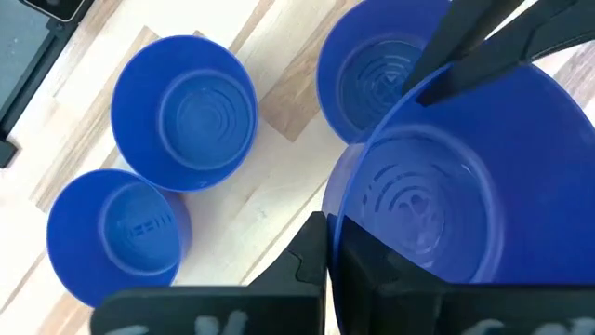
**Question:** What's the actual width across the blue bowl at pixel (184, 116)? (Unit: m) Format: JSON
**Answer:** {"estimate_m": 0.111}

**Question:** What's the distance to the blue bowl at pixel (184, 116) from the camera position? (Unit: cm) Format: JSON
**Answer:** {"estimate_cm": 27.5}

